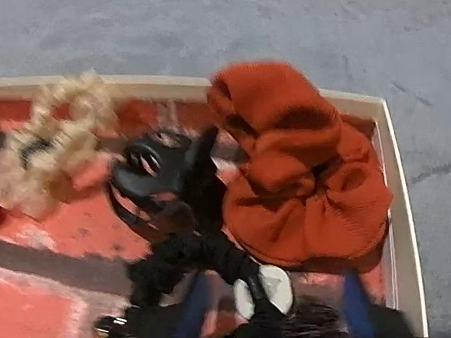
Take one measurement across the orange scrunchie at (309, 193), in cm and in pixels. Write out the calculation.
Actual size ~ 7.8 cm
Edges: (287, 64), (314, 259)
Size in the image = sqrt((314 - 287)**2 + (259 - 64)**2) = 197 px
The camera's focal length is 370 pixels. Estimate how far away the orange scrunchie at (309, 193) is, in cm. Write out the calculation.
Distance = focal length * actual size / size in the image = 370 * 7.8 / 197 = 14.6 cm
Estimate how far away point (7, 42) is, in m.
0.302
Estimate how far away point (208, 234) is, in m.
0.150
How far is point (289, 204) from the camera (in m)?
0.148
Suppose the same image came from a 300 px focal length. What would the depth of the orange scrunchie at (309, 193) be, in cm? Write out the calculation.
Distance = focal length * actual size / size in the image = 300 * 7.8 / 197 = 11.9 cm
